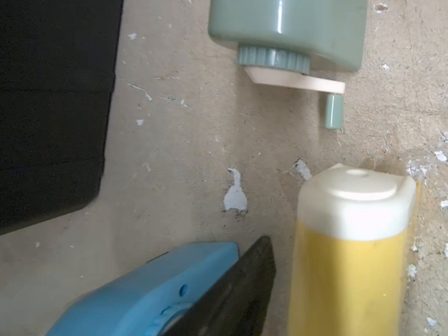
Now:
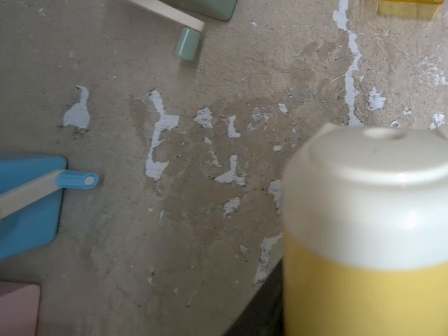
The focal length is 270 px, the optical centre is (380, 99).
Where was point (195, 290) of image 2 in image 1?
out of view
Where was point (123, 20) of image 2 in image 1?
[253, 94]
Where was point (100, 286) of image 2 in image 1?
out of view
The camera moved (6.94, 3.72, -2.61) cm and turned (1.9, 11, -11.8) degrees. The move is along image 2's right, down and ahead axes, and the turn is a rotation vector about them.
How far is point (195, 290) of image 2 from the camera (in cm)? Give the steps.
Match in image 1: out of view, so can't triangulate
Depth: about 18.9 cm
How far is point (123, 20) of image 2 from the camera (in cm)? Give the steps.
Match in image 1: (253, 94)
Lens distortion: small, but non-square pixels can throw off triangulation
Depth: about 20.9 cm
